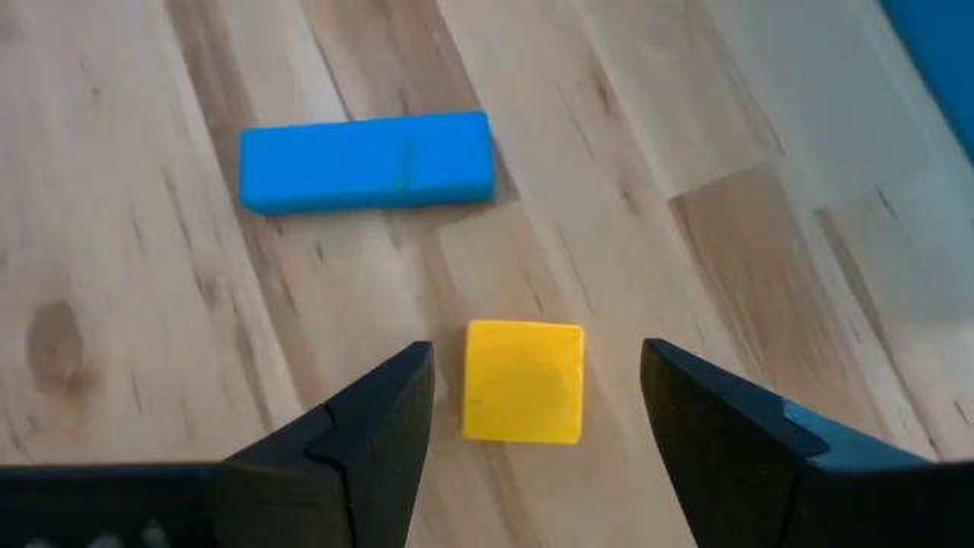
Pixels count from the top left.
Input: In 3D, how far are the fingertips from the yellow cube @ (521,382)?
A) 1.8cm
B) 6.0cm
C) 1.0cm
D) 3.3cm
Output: D
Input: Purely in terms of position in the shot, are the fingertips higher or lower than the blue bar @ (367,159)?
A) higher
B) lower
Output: B
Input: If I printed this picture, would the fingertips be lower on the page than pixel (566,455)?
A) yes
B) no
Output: B
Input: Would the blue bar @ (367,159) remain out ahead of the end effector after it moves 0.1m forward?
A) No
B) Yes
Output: A
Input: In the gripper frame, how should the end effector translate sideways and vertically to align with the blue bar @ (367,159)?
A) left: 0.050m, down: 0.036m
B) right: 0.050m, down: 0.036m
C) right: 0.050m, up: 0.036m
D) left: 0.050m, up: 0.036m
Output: D
